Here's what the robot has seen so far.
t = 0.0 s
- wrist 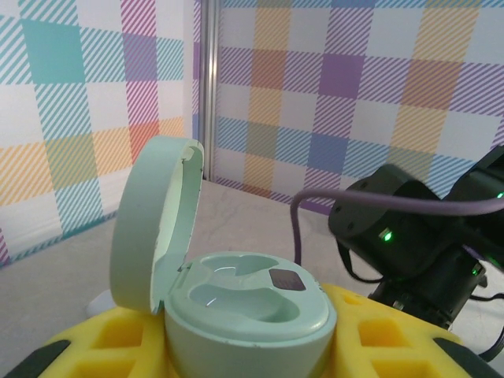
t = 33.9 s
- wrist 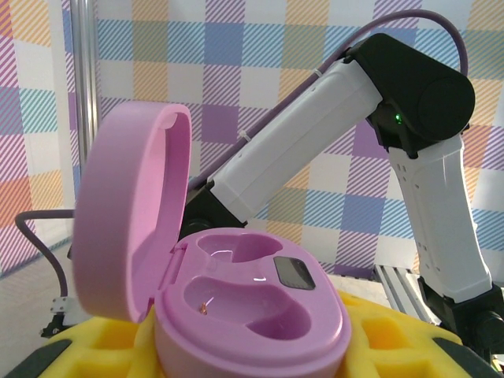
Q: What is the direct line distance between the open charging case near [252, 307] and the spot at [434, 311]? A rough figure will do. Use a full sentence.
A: Between the open charging case near [252, 307] and the spot at [434, 311], the distance is 44 cm.
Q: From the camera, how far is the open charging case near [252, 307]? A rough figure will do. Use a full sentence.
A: From the lens, the open charging case near [252, 307] is about 6 cm away.
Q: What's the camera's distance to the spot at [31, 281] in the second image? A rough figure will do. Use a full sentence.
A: Looking through the camera, the spot at [31, 281] in the second image is about 56 cm away.
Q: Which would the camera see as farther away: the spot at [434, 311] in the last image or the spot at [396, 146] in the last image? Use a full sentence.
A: Of the spot at [434, 311] in the last image and the spot at [396, 146] in the last image, the camera is farther from the spot at [434, 311] in the last image.
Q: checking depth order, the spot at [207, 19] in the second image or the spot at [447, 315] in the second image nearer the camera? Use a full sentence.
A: Of the spot at [207, 19] in the second image and the spot at [447, 315] in the second image, the lower depth value goes to the spot at [447, 315] in the second image.
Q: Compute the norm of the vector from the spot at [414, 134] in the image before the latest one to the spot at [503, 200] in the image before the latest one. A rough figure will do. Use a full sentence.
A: Between the spot at [414, 134] in the image before the latest one and the spot at [503, 200] in the image before the latest one, the distance is 49 cm.
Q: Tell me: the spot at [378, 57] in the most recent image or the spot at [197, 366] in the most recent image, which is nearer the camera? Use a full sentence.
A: Out of the spot at [378, 57] in the most recent image and the spot at [197, 366] in the most recent image, closest to the camera is the spot at [197, 366] in the most recent image.
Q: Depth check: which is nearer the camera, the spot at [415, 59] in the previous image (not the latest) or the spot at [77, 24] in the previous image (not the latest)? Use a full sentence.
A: Comparing how far the spot at [415, 59] in the previous image (not the latest) and the spot at [77, 24] in the previous image (not the latest) are from the camera, the nearer is the spot at [77, 24] in the previous image (not the latest).
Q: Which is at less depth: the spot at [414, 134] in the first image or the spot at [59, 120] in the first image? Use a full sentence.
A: The nearer to the camera, of the spot at [414, 134] in the first image and the spot at [59, 120] in the first image, is the spot at [59, 120] in the first image.
